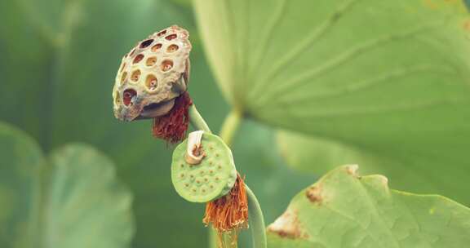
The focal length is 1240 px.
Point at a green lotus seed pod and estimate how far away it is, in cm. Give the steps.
Position in the image: (202, 168)
Endpoints: (201, 201), (204, 132)
Apparent span = √((204 - 201)² + (201 - 132)²) = 69 px
Real span ≈ 5.8 cm
Depth = focal length · real span / apparent span = 1240 · 5.8 / 69 = 104.2 cm
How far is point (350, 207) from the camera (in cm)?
125.5
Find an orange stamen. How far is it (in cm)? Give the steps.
Position in the image: (174, 121)
Endpoints: (162, 138), (188, 94)
Apparent span = √((188 - 162)² + (138 - 94)²) = 51 px
Real span ≈ 4.4 cm
Depth = focal length · real span / apparent span = 1240 · 4.4 / 51 = 107.0 cm
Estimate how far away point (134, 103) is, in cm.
104.2
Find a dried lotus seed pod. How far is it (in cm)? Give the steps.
Position in the image: (152, 75)
Endpoints: (122, 120), (184, 29)
Apparent span = √((184 - 122)² + (120 - 29)²) = 110 px
Real span ≈ 9.2 cm
Depth = focal length · real span / apparent span = 1240 · 9.2 / 110 = 103.7 cm
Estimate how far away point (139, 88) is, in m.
1.036
